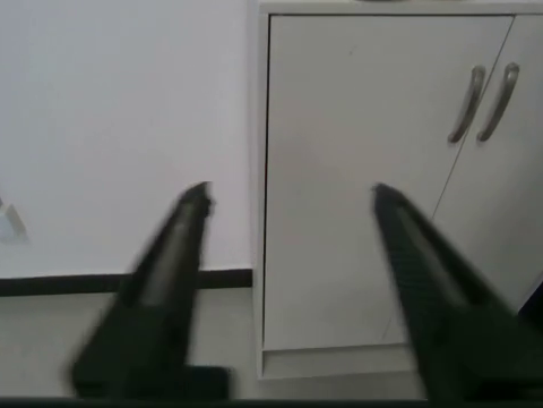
distance from camera to pixel (28, 255) in inches? -> 28.9 in.
Tell me how far into the scene pixel (416, 65) sits, measured from the camera. (Unit: inches) -> 13.3 in.
Pixel (406, 84) and pixel (152, 215): which is further from the camera? -> Pixel (152, 215).
What distance separates pixel (169, 48) from the camera in inches? -> 21.0 in.
which one is more distant pixel (0, 365) or pixel (396, 79) -> Pixel (0, 365).
Please compute the straight-line distance between pixel (416, 65) and pixel (0, 365). (Unit: inches) -> 34.2 in.
